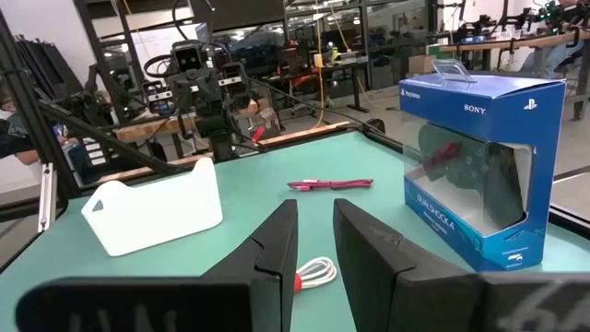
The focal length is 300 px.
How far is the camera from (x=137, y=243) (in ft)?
1.454

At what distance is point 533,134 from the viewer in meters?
0.249

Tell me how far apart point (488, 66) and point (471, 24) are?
21.16 inches

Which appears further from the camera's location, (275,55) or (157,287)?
(275,55)

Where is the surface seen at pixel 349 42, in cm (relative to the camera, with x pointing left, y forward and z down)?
(-87.1, 454.5, -182.8)

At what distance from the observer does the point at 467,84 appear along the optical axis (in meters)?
0.293

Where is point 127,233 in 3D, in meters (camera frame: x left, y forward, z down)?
(0.240, 0.433, 0.103)

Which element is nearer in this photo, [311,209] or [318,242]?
[318,242]

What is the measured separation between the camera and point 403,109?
393 mm

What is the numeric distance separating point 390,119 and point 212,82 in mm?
3337

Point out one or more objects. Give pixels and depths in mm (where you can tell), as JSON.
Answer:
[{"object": "white cable", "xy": [315, 274]}, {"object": "pink-red cable", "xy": [330, 184]}, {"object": "blue boxed game controller", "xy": [479, 175], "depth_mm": 279}, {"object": "white tray", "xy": [157, 217], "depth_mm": 437}]

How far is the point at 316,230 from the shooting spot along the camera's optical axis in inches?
16.68

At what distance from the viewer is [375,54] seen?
484.1 centimetres

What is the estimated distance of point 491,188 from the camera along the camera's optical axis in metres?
0.277

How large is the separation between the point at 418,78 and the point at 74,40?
3.922 meters

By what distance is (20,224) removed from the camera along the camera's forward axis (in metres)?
0.622

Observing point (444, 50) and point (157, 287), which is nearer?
point (157, 287)

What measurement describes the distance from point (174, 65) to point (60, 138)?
33.5 cm
